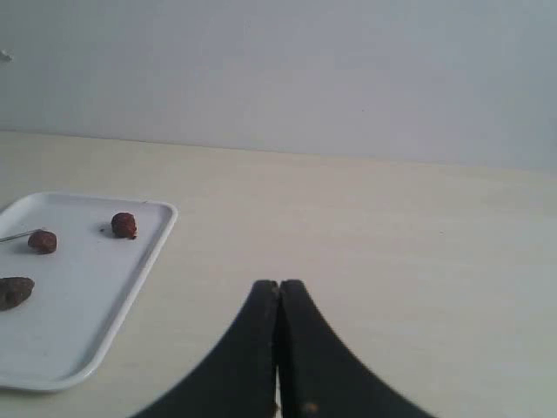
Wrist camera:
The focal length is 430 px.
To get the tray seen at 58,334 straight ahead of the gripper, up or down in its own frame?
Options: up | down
down
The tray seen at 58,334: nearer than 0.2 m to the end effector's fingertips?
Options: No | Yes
No
